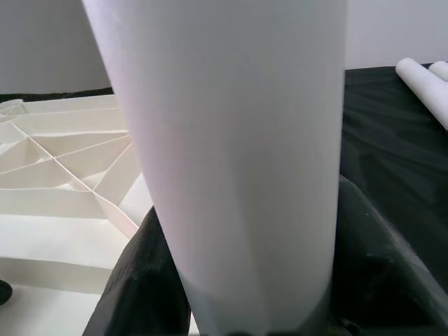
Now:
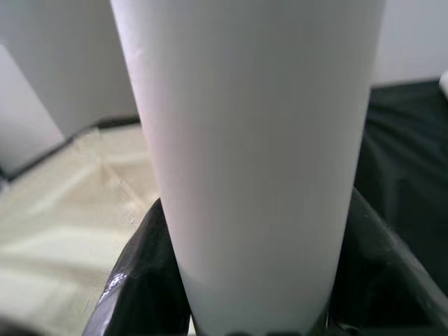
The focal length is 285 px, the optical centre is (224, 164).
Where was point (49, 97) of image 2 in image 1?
out of view
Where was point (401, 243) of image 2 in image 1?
on the gripper
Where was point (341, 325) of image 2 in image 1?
on the gripper
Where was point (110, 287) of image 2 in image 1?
on the gripper
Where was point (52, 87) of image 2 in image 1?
out of view
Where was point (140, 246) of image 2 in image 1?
on the gripper
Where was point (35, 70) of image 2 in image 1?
out of view
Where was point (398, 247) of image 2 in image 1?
on the gripper
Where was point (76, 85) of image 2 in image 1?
out of view
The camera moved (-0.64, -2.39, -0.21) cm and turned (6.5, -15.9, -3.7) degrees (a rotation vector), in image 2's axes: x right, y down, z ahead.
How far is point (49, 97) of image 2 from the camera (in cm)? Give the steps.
Match in image 1: out of view, so can't triangulate
Depth by eye ≈ 89.3 cm
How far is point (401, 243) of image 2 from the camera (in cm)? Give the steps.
Match in image 1: it moves with the camera, so can't triangulate
Depth by eye ≈ 5.9 cm
